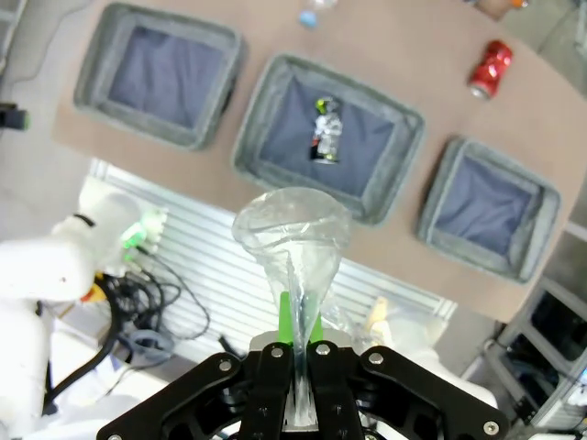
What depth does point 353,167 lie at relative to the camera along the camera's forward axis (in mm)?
608

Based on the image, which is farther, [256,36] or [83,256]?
[256,36]

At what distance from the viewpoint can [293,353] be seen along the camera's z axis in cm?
11.2

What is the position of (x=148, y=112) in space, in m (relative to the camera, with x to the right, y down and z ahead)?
(-0.278, -0.224, 0.581)

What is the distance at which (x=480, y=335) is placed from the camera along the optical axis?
174.9 centimetres

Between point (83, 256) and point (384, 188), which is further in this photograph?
point (384, 188)

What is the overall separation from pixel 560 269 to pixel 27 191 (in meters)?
3.29

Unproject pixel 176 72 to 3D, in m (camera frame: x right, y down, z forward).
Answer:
(-0.217, -0.292, 0.559)

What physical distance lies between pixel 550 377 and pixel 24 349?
225.9 cm

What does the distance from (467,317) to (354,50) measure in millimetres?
1693

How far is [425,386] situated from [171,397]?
7.5 cm

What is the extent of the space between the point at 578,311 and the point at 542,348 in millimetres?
271

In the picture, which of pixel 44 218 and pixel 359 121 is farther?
pixel 44 218

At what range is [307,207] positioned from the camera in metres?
0.16

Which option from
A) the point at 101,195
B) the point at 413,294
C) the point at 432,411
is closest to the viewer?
the point at 432,411

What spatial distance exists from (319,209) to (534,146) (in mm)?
692

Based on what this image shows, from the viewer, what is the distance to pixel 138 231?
77.0cm

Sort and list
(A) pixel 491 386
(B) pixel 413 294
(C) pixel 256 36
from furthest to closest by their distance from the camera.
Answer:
(A) pixel 491 386, (B) pixel 413 294, (C) pixel 256 36

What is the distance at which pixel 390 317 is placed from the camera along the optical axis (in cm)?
84.8

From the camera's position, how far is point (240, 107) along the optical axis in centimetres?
58.5

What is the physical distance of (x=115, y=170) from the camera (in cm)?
75.9

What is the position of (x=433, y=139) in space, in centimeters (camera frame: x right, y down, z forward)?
(27.1, -17.1, 59.4)

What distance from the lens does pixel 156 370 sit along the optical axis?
2.846 ft
